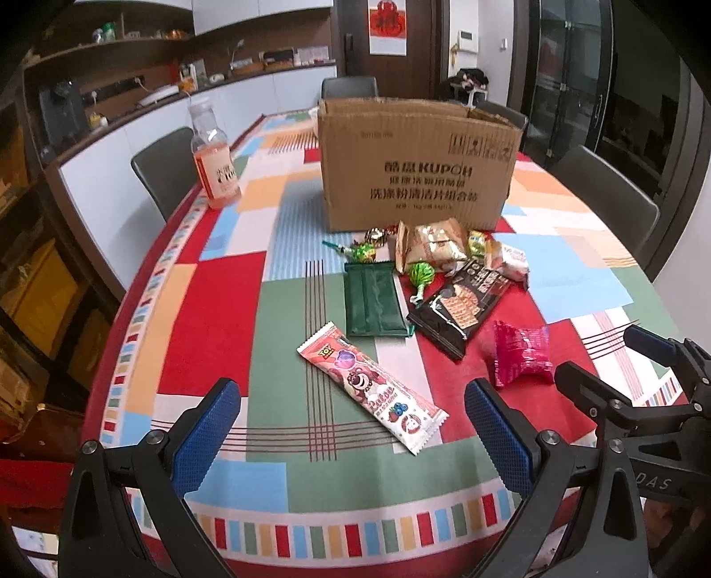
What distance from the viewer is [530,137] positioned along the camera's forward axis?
1.443 m

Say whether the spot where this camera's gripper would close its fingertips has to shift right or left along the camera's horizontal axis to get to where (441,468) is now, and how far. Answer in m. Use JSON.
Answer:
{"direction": "right", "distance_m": 0.064}

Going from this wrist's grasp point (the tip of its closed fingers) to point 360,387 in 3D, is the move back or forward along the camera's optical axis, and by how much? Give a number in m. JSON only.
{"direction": "forward", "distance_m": 0.069}

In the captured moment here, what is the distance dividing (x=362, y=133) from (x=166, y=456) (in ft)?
0.950

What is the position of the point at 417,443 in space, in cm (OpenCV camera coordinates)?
(4.7, 10.2, 17.5)

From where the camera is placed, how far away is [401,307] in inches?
10.30

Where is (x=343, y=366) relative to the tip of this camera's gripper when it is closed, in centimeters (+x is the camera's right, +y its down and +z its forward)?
(-0.7, 1.5, 8.1)

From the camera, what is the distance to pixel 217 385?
9.8 centimetres

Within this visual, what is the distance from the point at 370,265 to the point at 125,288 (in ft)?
3.273

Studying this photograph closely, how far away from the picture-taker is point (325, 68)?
1416 mm

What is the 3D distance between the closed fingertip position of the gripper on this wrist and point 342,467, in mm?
91

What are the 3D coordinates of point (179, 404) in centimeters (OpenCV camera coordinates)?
(-15.5, 9.1, 19.7)

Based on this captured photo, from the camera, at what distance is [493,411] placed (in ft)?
0.272

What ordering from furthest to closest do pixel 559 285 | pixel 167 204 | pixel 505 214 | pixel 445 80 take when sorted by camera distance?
pixel 445 80, pixel 167 204, pixel 505 214, pixel 559 285

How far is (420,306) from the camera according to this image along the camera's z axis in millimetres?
243

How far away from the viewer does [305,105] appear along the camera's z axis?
162.2cm

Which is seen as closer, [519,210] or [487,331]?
[487,331]

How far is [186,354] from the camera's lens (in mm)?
230

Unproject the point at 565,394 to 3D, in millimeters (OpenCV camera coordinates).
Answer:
(117, 50, 111)

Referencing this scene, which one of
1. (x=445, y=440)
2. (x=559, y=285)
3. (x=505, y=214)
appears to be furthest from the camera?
(x=505, y=214)

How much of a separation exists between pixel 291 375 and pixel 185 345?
0.395ft

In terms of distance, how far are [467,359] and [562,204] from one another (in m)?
0.463

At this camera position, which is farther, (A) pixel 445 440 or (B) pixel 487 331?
(B) pixel 487 331

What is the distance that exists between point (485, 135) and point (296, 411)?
329 mm

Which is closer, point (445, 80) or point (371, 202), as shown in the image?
point (371, 202)

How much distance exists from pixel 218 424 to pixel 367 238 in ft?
0.862

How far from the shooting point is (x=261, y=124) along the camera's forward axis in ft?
2.896
